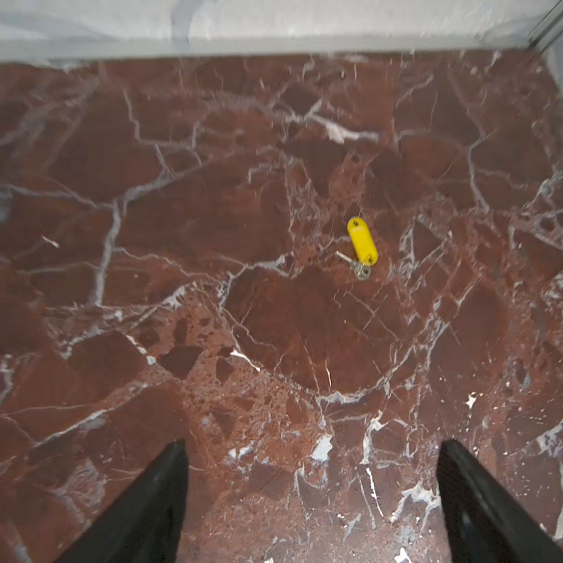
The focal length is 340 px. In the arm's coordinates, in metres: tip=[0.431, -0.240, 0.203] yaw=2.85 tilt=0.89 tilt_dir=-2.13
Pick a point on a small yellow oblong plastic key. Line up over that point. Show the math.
Small yellow oblong plastic key: pixel (365, 247)
Going straight down, the gripper lands at: (232, 433)
Error right in the picture ~ 0.115 m
Error up in the picture ~ 0.156 m
Picture right, in the arm's axes = (cos(yaw), sin(yaw)) = (cos(2.85), sin(2.85)) = (-0.958, 0.287)
Picture up, in the arm's axes = (-sin(yaw), cos(yaw)) = (-0.287, -0.958)
Move = error right * picture right + error up * picture up = 0.115 * (-0.958, 0.287) + 0.156 * (-0.287, -0.958) = (-0.155, -0.116) m
New position = tip + move = (0.431, -0.240) + (-0.155, -0.116) = (0.276, -0.356) m
Length of the move = sqrt((-0.155)**2 + (-0.116)**2) = 0.194 m
Lined up already (within 0.02 m)? 0.194 >= 0.02, so no
